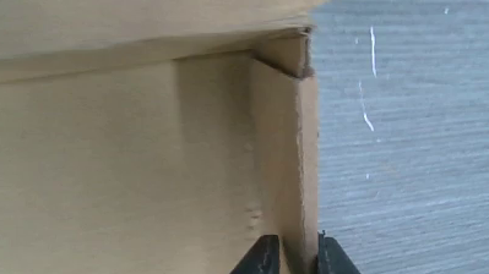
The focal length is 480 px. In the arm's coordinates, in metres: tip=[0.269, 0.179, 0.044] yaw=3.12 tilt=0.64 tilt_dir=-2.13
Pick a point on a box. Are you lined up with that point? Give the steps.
Box: at (118, 120)
Where the gripper would land if lowered vertically: (294, 244)
Offset right in the picture ≈ -0.047 m
Offset up in the picture ≈ 0.036 m
Picture right, in the arm's axes = (cos(yaw), sin(yaw)) = (cos(3.12), sin(3.12)) = (-1.000, 0.022)
Picture up, in the arm's axes = (-sin(yaw), cos(yaw)) = (-0.022, -1.000)
Move = offset right * picture right + offset up * picture up = -0.047 * (-1.000, 0.022) + 0.036 * (-0.022, -1.000) = (0.046, -0.037) m
Goal = tip + move = (0.269, 0.179) + (0.046, -0.037) = (0.315, 0.142) m
Distance to move = sqrt(0.046^2 + (-0.037)^2) = 0.059 m
Lined up (within 0.02 m)? 0.059 >= 0.02, so no
